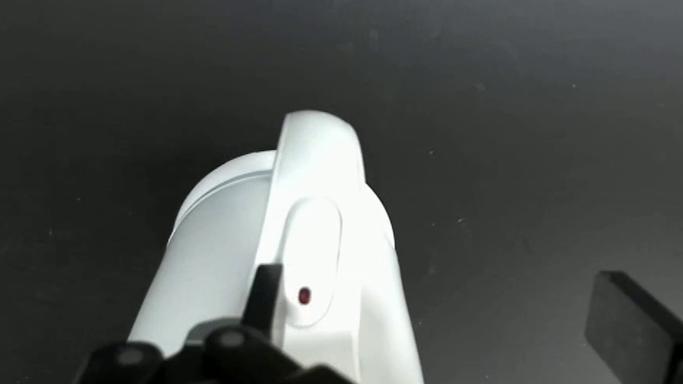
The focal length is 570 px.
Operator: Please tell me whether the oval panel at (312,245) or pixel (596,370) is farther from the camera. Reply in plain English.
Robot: Comparing pixel (596,370) and the oval panel at (312,245), the more distant object is pixel (596,370).
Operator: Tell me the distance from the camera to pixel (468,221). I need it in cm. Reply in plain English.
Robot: The distance between the camera and pixel (468,221) comes out to 35.9 centimetres.
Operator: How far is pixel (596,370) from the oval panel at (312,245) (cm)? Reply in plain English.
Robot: The actual distance between pixel (596,370) and the oval panel at (312,245) is close to 33.7 centimetres.
